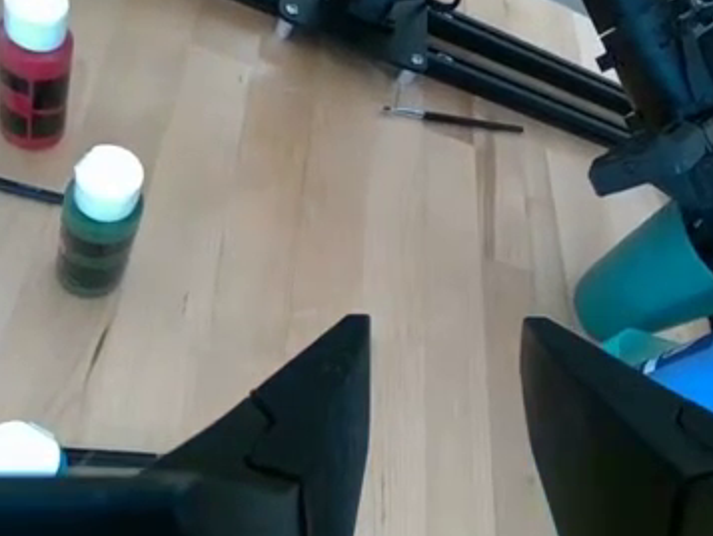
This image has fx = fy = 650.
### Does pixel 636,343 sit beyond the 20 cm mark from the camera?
yes

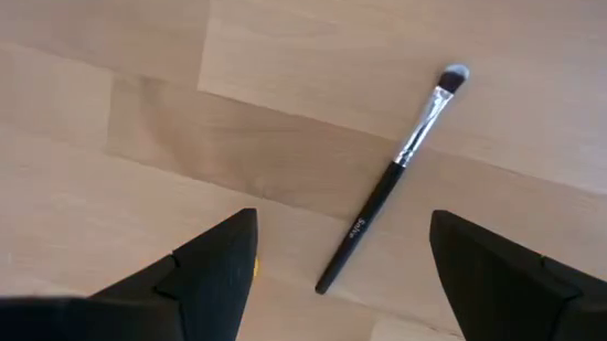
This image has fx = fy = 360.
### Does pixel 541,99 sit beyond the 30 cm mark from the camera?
no

